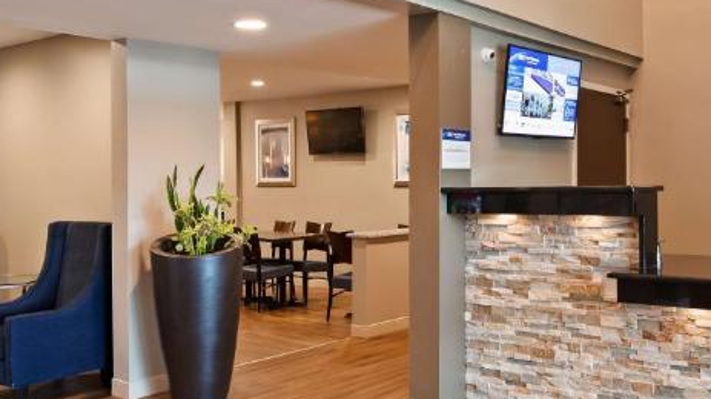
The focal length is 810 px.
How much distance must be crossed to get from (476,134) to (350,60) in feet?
6.34

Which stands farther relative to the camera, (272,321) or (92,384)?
(272,321)

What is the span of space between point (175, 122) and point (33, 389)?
2.12 m

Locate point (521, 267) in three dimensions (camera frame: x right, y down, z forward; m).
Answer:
(0.94, 0.39, 4.49)

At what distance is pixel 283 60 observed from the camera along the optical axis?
6.54m

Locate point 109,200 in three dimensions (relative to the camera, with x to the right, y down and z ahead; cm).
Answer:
(-181, 3, 624)

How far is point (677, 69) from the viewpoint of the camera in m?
6.43

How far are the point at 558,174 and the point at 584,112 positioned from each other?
2.78 ft

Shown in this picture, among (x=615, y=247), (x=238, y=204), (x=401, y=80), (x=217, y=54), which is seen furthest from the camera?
(x=238, y=204)

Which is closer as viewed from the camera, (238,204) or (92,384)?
(92,384)

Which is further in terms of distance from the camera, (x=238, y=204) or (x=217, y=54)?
(x=238, y=204)

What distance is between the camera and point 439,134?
179 inches

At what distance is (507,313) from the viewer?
4.54 m

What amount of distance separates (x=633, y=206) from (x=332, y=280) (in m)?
5.06

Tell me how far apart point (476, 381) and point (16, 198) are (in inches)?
175

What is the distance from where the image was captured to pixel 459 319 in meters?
4.71

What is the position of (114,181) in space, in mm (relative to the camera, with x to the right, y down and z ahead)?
(-1566, -97, 5522)

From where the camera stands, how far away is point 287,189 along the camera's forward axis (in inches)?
442

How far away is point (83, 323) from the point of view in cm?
552

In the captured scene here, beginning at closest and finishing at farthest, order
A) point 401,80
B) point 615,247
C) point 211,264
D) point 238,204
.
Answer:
point 615,247 < point 211,264 < point 401,80 < point 238,204

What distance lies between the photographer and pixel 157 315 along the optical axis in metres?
5.34

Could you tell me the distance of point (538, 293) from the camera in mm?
4408

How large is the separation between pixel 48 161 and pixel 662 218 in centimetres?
501
